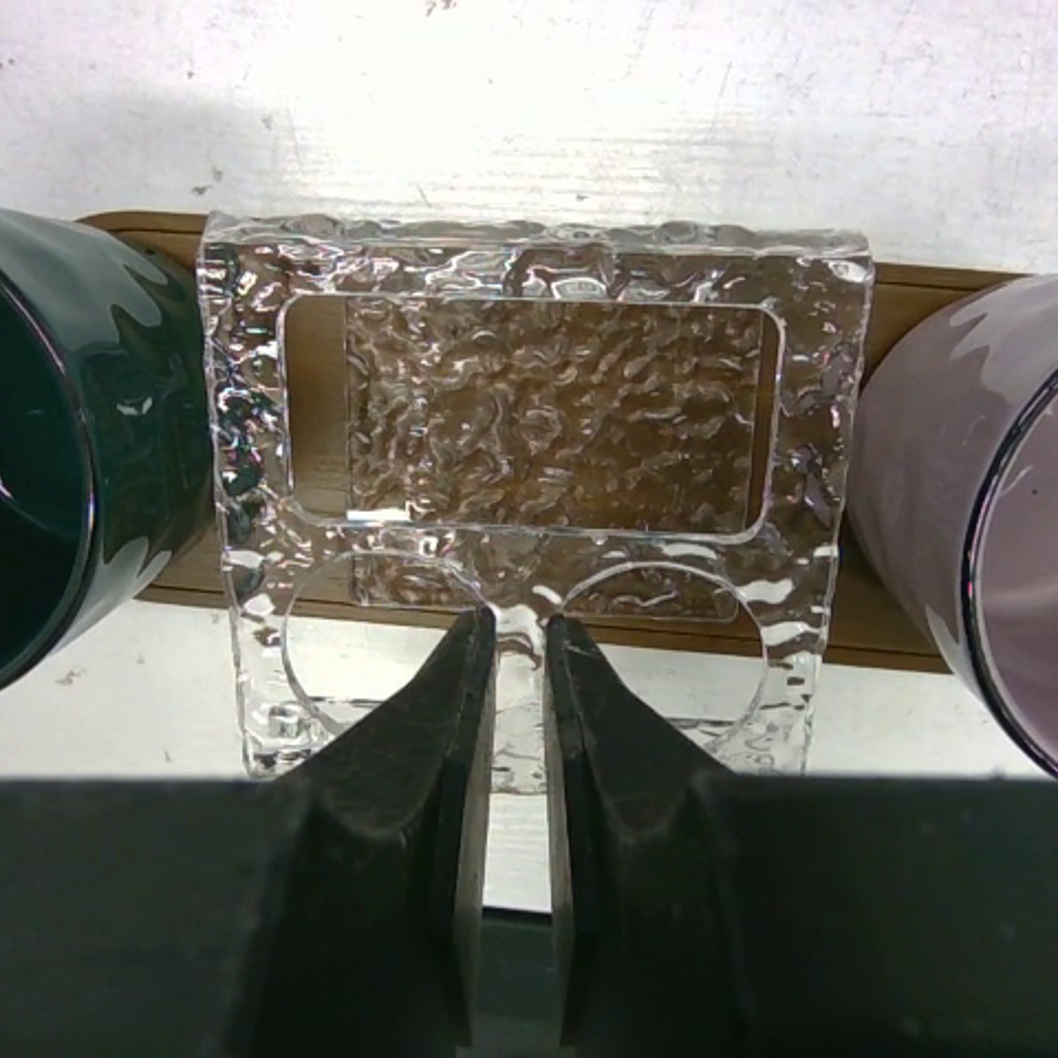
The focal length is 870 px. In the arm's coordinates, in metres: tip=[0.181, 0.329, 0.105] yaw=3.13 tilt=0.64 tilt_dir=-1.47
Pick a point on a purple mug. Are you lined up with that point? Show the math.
Purple mug: at (1048, 494)
Spot straight below the gripper: (518, 635)
Error right in the picture ≈ 0.120 m
Error up in the picture ≈ 0.014 m
Picture right, in the arm's axes = (cos(yaw), sin(yaw)) = (cos(3.13), sin(3.13)) = (-1.000, 0.012)
Picture up, in the arm's axes = (-sin(yaw), cos(yaw)) = (-0.012, -1.000)
Move = error right × picture right + error up × picture up = 0.120 × (-1.000, 0.012) + 0.014 × (-0.012, -1.000) = (-0.120, -0.013) m
Target = tip + move = (0.181, 0.329) + (-0.120, -0.013) = (0.061, 0.316) m
Length of the move = √((-0.120)² + (-0.013)²) = 0.121 m
Lined up (within 0.02 m)? 0.121 ≥ 0.02, so no
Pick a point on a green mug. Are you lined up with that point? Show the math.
Green mug: at (23, 446)
Spot straight below the gripper: (518, 635)
Error right in the picture ≈ -0.132 m
Error up in the picture ≈ 0.021 m
Picture right, in the arm's axes = (cos(yaw), sin(yaw)) = (cos(3.13), sin(3.13)) = (-1.000, 0.012)
Picture up, in the arm's axes = (-sin(yaw), cos(yaw)) = (-0.012, -1.000)
Move = error right × picture right + error up × picture up = -0.132 × (-1.000, 0.012) + 0.021 × (-0.012, -1.000) = (0.132, -0.023) m
Target = tip + move = (0.181, 0.329) + (0.132, -0.023) = (0.313, 0.306) m
Length of the move = √(0.132² + (-0.023)²) = 0.134 m
Lined up (within 0.02 m)? 0.134 ≥ 0.02, so no
